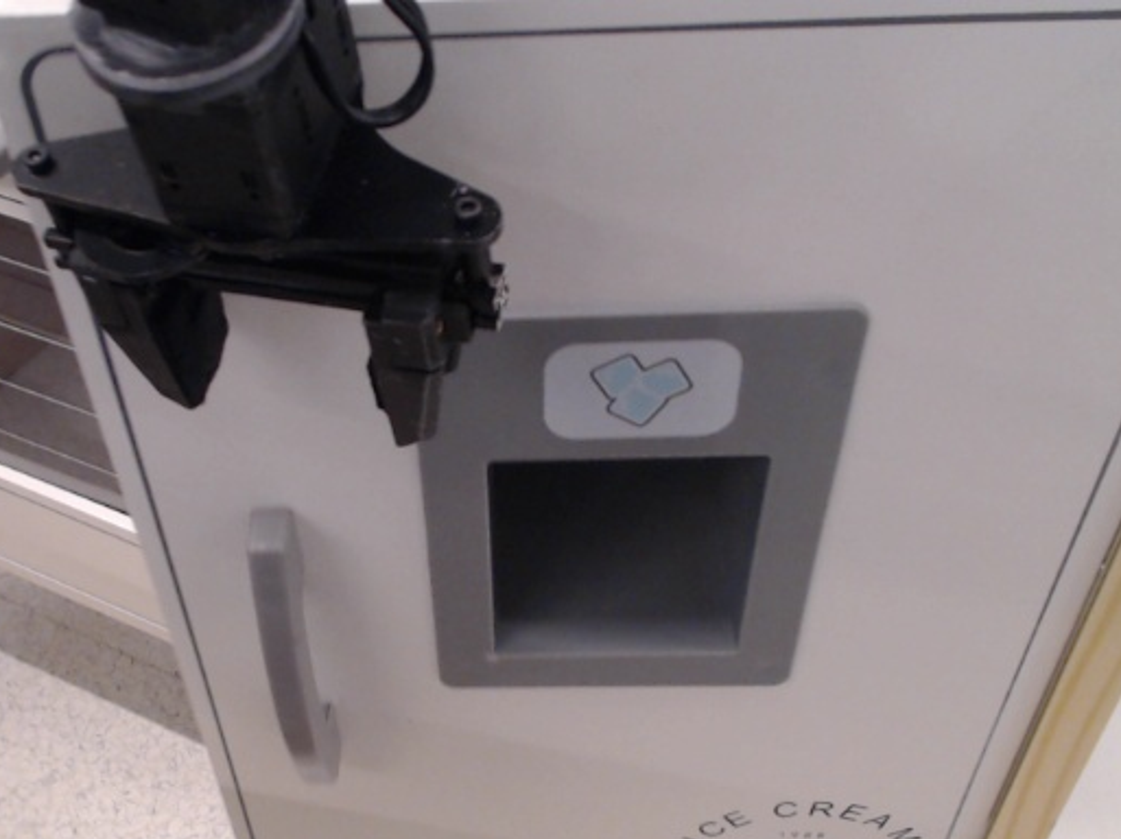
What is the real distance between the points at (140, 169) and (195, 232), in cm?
2.3
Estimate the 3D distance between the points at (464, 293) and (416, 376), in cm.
2.1
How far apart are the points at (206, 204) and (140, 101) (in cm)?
3.5
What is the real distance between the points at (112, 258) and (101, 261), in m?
0.002
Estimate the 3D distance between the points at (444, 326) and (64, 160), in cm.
8.6
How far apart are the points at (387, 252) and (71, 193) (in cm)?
6.8
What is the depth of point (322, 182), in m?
0.265
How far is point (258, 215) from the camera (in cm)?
25.3
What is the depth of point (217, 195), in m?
0.251
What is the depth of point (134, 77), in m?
0.219
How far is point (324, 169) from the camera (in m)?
0.265
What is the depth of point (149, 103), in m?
0.221
